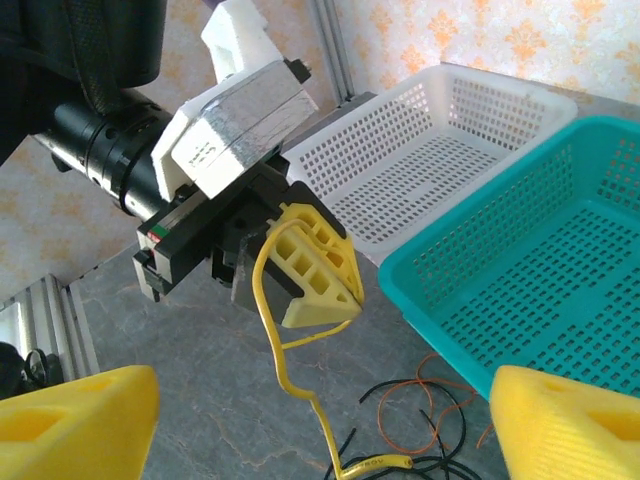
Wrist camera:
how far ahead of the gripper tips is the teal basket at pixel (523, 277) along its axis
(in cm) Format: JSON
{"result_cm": 32.4}
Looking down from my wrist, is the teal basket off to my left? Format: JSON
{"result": false}
